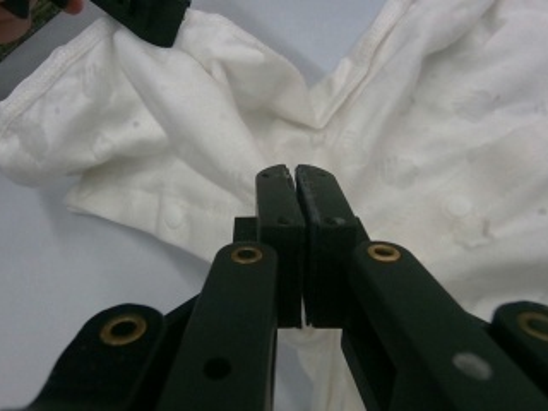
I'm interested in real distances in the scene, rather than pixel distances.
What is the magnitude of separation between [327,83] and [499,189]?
91 mm

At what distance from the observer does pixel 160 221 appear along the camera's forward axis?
0.171 meters

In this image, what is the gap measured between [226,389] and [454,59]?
0.184 meters

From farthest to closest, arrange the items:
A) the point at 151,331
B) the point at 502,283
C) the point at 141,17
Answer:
the point at 141,17
the point at 502,283
the point at 151,331

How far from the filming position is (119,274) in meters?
0.181

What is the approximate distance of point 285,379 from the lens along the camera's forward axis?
139 mm

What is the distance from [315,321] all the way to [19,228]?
20.5 cm

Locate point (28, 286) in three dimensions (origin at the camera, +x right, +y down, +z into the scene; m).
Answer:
(-0.132, 0.044, 0.195)

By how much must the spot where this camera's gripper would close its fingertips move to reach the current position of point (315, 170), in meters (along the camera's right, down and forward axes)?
(0.007, -0.017, 0.005)

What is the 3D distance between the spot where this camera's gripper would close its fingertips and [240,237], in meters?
0.023

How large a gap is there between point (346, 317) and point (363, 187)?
8.6 cm

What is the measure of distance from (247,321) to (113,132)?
14.1cm

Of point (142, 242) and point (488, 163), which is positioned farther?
point (142, 242)

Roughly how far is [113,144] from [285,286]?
124 mm

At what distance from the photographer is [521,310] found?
6.2 centimetres

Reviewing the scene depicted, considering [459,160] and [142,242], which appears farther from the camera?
[142,242]

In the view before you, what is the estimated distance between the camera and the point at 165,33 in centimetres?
15.8

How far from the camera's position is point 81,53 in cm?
16.8

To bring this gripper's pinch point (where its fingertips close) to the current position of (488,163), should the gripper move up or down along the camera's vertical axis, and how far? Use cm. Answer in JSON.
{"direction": "up", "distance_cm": 2.2}

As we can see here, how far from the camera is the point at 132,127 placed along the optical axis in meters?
0.167

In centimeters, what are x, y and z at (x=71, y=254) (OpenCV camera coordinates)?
(-10.8, 2.6, 19.5)

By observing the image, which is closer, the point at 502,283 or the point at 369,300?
the point at 369,300

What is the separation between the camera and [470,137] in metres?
0.157

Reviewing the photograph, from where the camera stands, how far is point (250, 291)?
6.4 centimetres

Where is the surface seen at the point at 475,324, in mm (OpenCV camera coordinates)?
(30, 18, 57)

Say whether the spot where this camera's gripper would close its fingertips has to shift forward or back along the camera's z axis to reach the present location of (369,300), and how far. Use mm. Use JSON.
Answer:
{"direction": "back", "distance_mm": 45}

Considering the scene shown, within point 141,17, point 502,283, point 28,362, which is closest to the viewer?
point 502,283
